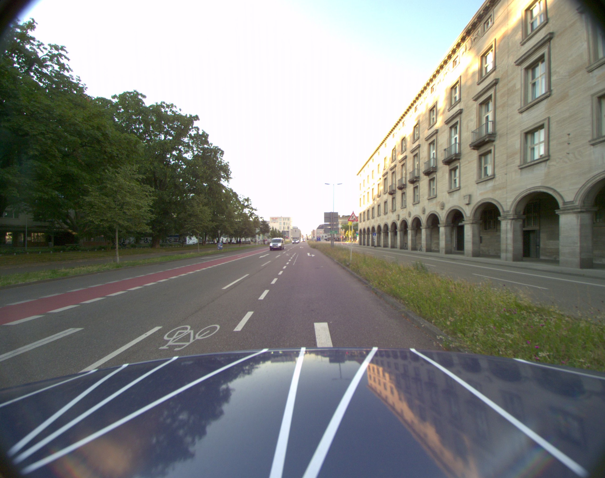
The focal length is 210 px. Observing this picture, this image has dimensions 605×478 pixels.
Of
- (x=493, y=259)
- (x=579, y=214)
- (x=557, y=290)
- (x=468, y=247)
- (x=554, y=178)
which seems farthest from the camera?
(x=468, y=247)

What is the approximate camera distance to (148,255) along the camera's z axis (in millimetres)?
22191

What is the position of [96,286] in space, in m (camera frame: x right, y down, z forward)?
(-8.29, 1.80, 8.50)

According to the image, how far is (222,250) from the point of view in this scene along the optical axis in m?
32.4

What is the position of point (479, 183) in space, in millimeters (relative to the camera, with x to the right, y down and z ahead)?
(14809, -4850, 17912)

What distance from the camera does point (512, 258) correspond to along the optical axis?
49.8 feet

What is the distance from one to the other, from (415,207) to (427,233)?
438 cm

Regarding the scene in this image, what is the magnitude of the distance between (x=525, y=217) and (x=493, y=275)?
8177mm

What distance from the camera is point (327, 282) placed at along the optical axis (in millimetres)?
8190

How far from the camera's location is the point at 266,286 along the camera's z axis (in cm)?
771

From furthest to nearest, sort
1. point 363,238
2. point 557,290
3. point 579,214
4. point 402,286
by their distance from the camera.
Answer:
point 363,238
point 579,214
point 557,290
point 402,286

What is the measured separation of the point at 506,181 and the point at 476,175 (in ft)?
10.1

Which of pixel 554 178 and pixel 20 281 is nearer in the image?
pixel 20 281

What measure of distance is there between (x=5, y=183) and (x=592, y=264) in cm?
3213

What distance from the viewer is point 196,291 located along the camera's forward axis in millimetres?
7208

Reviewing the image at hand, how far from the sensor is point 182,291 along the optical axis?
7.22 m

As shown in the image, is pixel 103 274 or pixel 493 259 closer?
pixel 103 274

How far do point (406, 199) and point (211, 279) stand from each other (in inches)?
1171

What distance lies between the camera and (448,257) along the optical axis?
2031cm

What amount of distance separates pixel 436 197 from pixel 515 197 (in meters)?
9.10

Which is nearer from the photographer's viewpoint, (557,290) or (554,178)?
(557,290)

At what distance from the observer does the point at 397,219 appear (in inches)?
1333

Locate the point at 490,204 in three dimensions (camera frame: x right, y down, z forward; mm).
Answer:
(15495, -3056, 17623)
